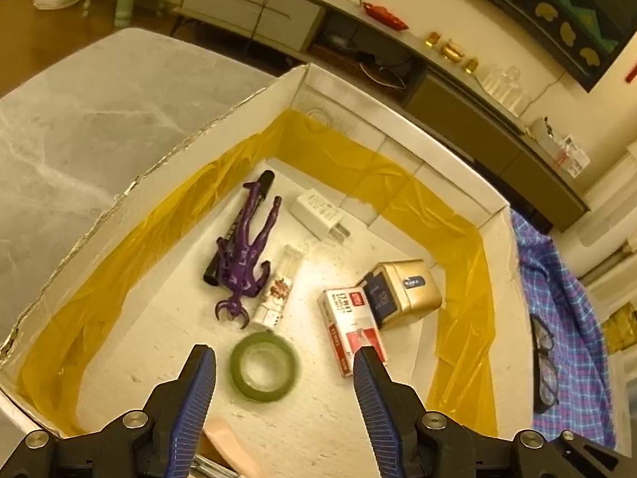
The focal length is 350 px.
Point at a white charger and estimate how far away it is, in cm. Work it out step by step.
Position in the image: (316, 216)
Edges: (295, 199), (349, 238)
Apparent span = sqrt((349 - 295)**2 + (238 - 199)**2) = 67 px
True span ~ 6.1 cm
Distance = focal length * true span / apparent span = 350 * 6.1 / 67 = 31.9 cm
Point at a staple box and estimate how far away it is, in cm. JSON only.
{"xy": [344, 325], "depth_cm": 25.5}
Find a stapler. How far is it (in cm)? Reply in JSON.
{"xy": [230, 470], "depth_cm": 17.7}
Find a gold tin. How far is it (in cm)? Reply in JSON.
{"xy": [403, 286], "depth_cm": 25.5}
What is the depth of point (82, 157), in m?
0.270
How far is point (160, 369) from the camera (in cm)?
20.4
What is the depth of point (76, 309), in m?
0.128
